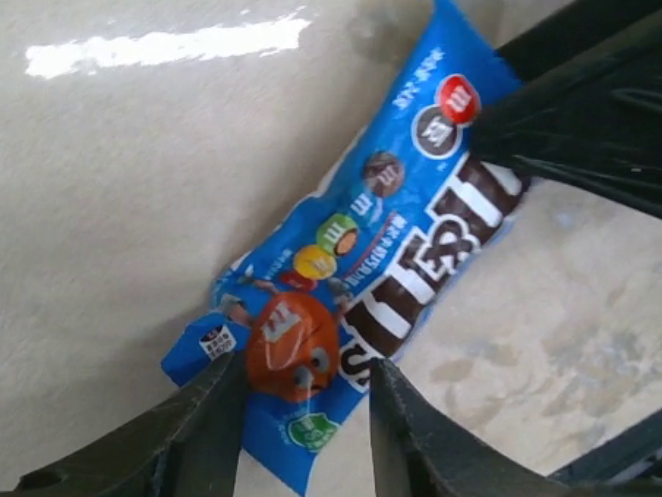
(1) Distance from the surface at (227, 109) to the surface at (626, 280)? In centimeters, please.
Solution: 18.6 centimeters
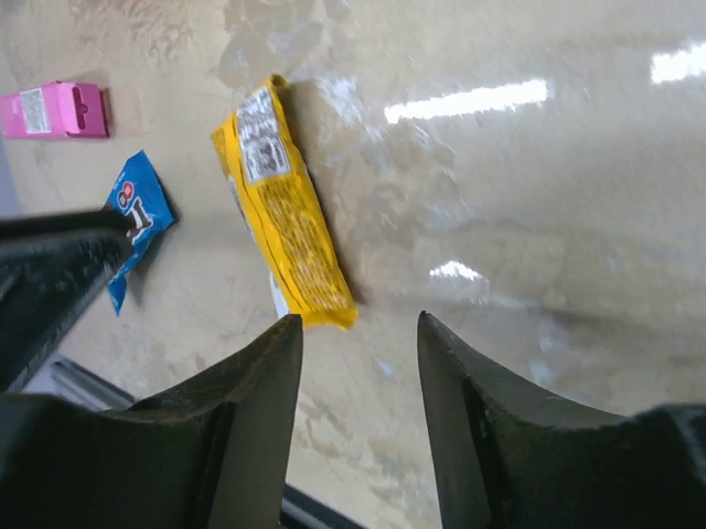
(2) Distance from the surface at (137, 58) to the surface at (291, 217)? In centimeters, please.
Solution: 19.1 centimeters
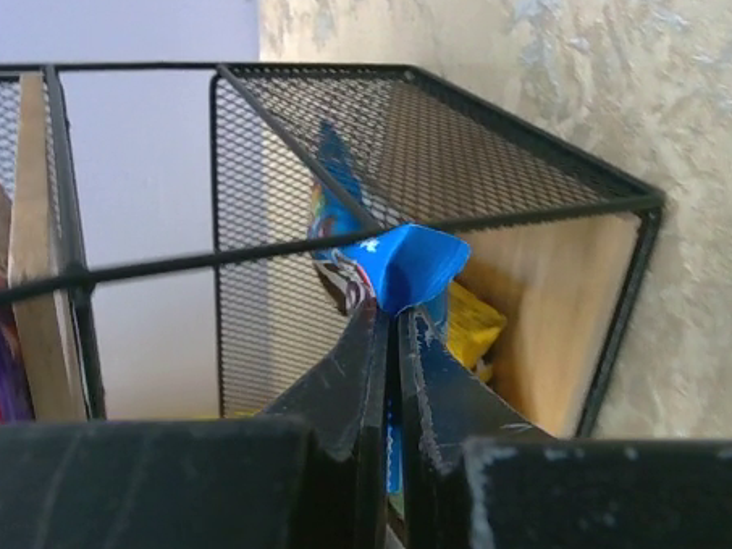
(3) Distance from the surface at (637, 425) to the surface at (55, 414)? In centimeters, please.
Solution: 17.0 centimeters
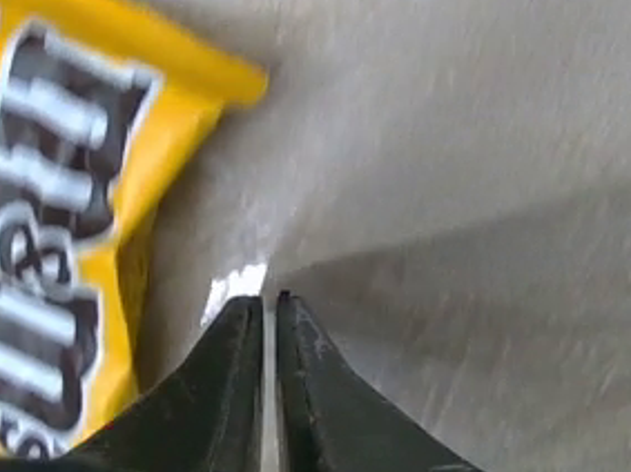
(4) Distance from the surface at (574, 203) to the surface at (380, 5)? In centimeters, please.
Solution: 4.2 centimeters
